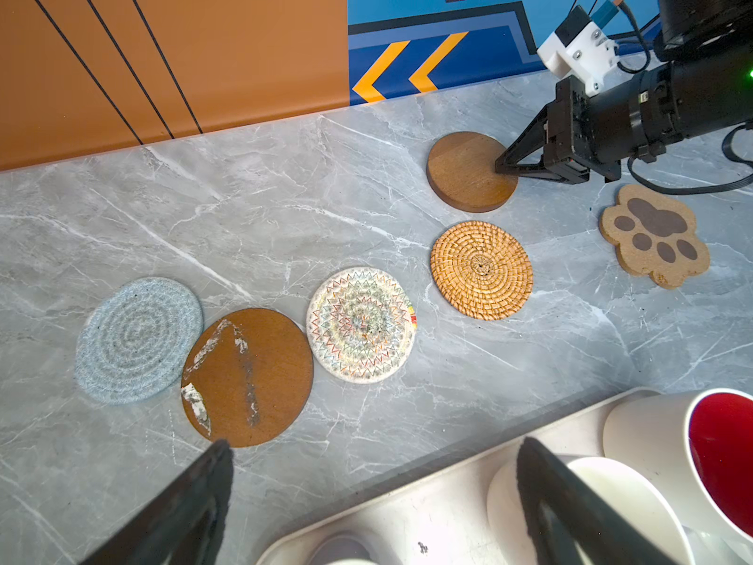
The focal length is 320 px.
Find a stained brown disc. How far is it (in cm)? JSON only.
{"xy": [249, 376], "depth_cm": 27.3}
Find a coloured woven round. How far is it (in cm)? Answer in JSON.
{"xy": [360, 325], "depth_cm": 30.1}
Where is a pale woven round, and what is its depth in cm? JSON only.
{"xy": [138, 340], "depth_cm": 28.4}
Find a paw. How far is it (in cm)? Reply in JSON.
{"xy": [654, 234], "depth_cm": 35.9}
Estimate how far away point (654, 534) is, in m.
0.176
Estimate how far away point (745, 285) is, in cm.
34.8
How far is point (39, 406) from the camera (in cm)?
26.5
